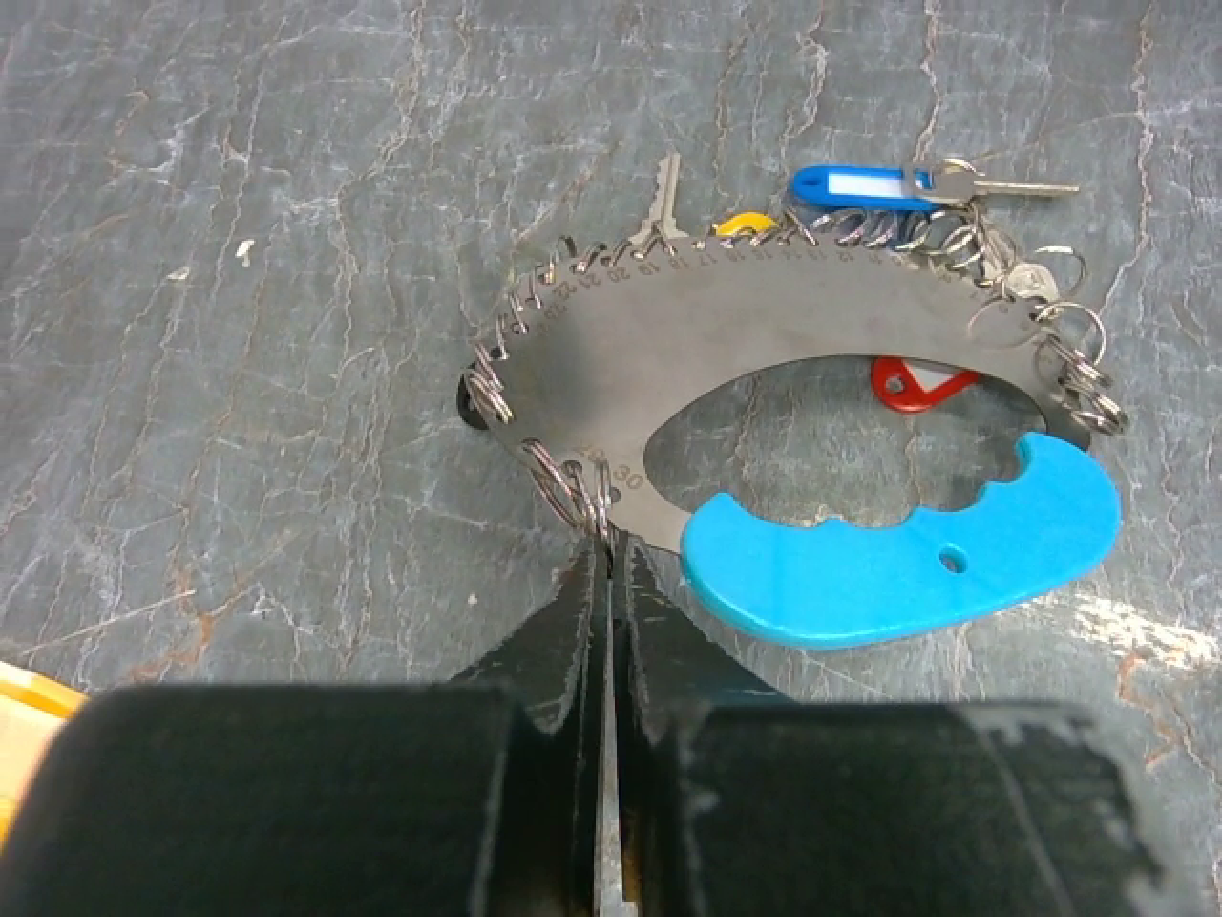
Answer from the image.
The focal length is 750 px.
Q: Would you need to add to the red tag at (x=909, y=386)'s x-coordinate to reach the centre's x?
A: no
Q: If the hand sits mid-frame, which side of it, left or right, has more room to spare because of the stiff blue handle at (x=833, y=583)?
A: left
